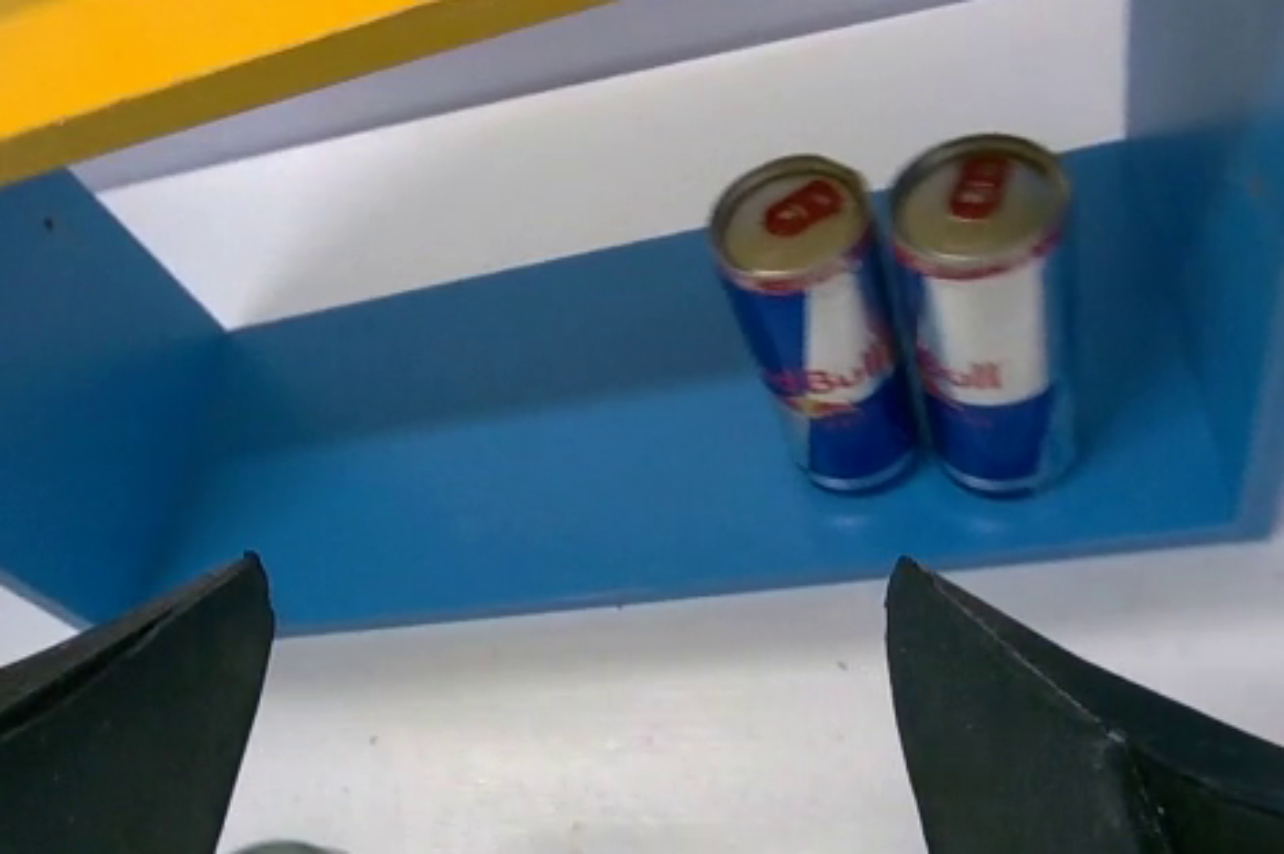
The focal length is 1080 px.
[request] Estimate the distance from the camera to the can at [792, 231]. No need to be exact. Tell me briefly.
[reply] Roughly 0.33 m from the viewpoint.
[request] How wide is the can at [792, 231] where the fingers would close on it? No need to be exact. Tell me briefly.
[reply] Just about 0.05 m.
